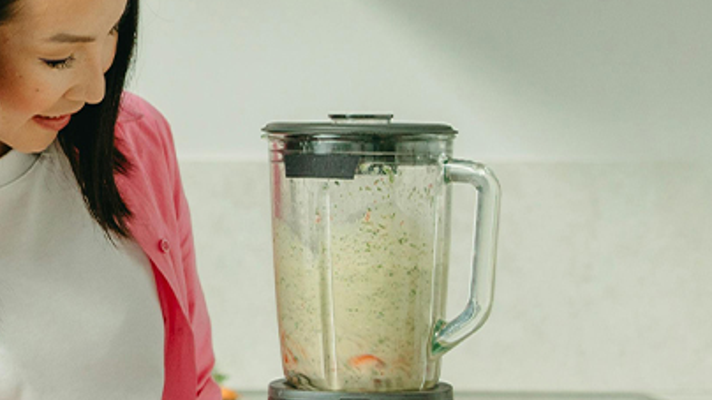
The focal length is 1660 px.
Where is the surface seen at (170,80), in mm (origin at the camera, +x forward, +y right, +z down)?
(2787, -312, -200)

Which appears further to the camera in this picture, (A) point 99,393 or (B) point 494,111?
(B) point 494,111

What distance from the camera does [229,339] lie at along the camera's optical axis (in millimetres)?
2795

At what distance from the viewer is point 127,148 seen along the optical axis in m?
1.62

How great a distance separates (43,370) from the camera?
1473mm

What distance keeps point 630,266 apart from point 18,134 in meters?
1.63

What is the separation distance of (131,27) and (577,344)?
149cm

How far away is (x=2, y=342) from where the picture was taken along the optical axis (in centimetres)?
146

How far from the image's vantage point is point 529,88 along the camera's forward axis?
286 centimetres

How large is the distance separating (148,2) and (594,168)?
80cm

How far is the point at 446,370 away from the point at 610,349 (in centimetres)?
29

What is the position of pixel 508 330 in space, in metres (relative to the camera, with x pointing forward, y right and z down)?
(2.84, 0.26, 0.22)

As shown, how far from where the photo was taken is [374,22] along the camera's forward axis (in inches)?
112

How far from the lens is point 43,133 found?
1431 mm

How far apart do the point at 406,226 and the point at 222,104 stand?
149 cm

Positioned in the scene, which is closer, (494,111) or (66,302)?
(66,302)

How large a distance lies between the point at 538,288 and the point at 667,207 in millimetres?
257

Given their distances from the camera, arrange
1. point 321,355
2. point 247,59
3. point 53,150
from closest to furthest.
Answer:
point 321,355, point 53,150, point 247,59

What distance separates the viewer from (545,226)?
285cm

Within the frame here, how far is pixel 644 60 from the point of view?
287cm

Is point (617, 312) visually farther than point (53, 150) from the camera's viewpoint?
Yes

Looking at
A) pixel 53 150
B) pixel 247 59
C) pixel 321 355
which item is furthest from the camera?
pixel 247 59

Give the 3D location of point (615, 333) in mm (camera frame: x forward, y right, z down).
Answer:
(2858, 443, 229)
